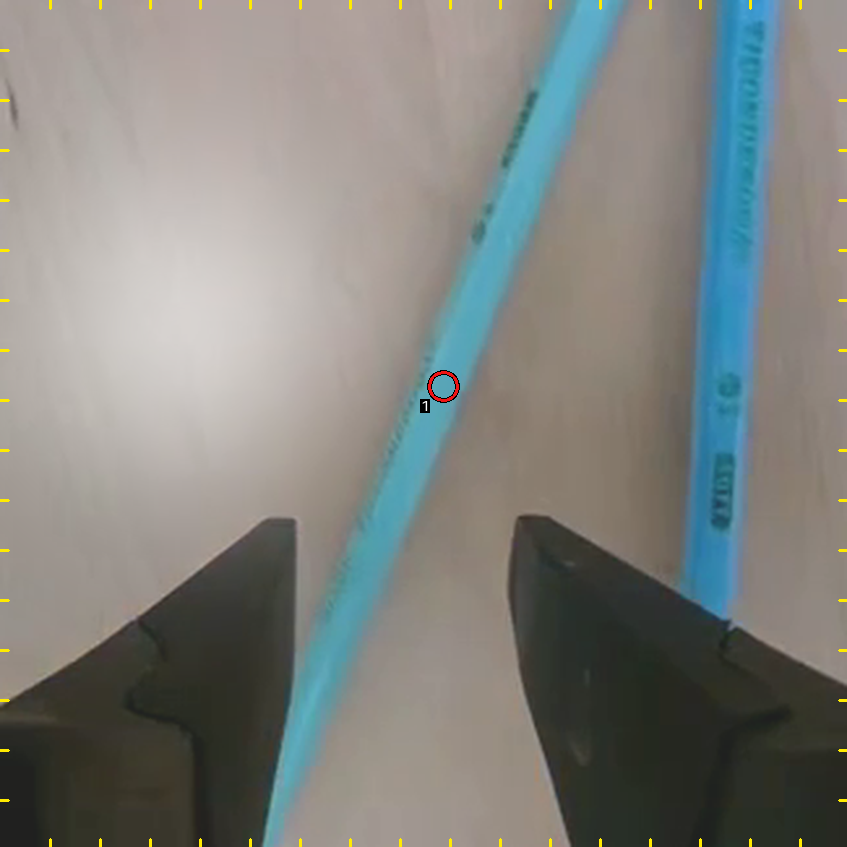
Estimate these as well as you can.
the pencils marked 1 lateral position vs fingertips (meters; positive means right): +0.006
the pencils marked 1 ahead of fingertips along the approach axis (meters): 0.023
